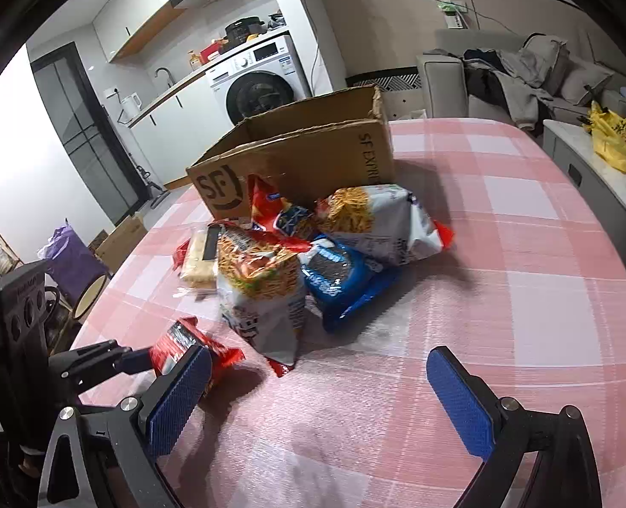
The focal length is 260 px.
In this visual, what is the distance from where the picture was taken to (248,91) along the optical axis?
1.733 metres

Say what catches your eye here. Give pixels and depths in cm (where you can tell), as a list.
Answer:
- cardboard box [307,152]: 22.7 cm
- blue cookie pack [341,280]: 20.0 cm
- red snack packet [183,346]

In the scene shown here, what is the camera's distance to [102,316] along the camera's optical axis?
1.116 feet

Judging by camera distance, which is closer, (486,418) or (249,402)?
(486,418)

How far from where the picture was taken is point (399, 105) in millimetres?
2164

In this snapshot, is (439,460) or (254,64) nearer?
(439,460)

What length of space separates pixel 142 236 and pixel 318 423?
5.579 feet

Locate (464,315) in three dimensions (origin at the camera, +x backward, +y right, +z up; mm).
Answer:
(-170, 114, -44)

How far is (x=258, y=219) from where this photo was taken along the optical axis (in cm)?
24.5

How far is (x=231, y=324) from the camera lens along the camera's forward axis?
0.604ft

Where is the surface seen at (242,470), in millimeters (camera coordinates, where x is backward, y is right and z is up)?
(-132, -51, -150)

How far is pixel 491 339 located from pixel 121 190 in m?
3.364

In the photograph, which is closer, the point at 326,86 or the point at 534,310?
the point at 534,310

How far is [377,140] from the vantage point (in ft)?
0.664

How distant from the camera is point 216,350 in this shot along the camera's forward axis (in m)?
0.174

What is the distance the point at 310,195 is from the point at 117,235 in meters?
1.588

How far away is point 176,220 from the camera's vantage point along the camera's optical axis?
1.607 ft

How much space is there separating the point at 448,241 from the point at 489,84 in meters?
1.352
